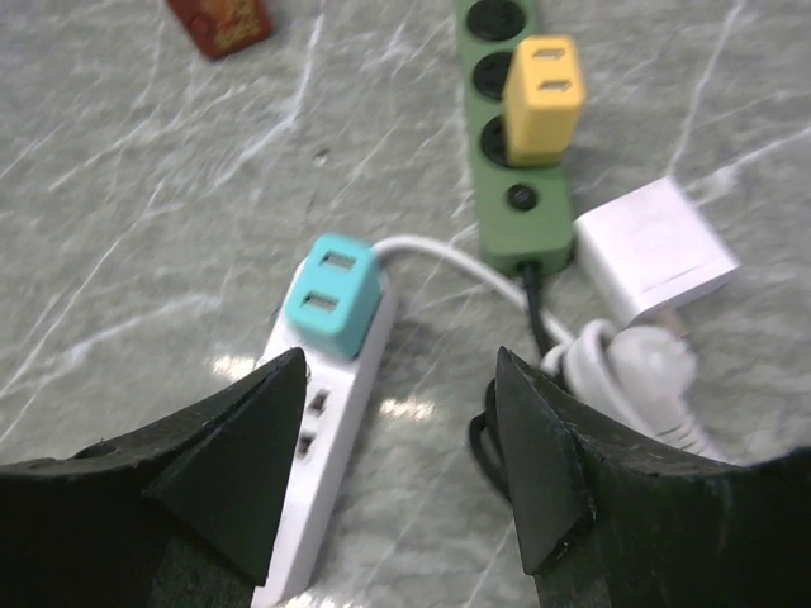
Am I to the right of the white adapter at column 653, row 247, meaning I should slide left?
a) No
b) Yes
a
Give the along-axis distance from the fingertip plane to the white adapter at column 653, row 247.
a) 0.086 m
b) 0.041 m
a
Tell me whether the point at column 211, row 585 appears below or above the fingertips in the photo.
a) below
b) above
a
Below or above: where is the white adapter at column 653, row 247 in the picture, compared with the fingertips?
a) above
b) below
a
